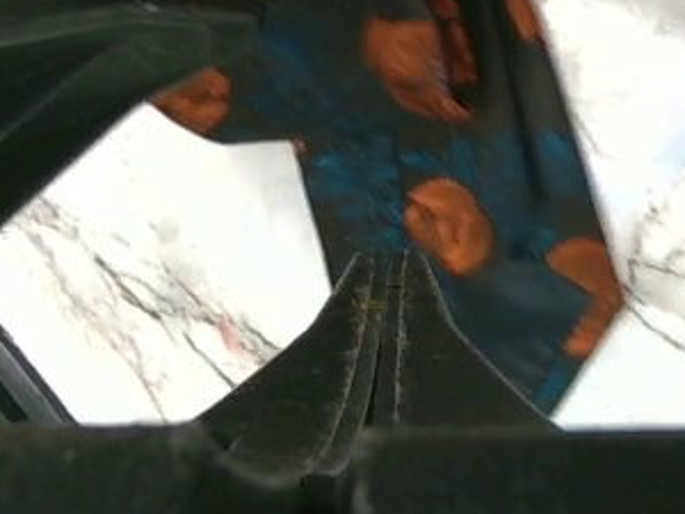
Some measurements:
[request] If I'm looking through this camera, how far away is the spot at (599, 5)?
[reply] 183 millimetres
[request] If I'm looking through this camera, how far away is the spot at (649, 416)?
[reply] 215 millimetres
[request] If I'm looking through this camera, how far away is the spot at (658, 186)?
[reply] 192 millimetres
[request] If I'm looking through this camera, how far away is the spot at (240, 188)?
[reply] 259 millimetres
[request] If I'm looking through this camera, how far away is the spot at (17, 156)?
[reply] 164 millimetres
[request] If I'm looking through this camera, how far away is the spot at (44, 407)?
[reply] 359 millimetres
